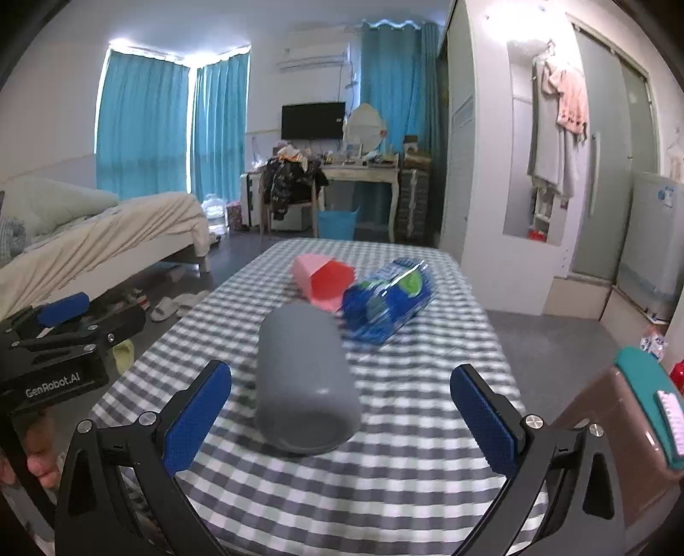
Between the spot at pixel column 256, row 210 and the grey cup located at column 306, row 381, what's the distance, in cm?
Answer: 285.8 centimeters
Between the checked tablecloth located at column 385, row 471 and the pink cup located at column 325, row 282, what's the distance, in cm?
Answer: 22.5 centimeters
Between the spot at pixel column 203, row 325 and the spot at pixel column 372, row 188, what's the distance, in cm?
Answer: 260.1 centimeters
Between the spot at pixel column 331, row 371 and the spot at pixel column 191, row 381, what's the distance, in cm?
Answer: 15.7 centimeters
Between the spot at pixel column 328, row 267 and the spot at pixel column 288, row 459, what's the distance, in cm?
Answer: 21.9 centimeters
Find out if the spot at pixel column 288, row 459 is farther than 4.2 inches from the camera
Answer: yes
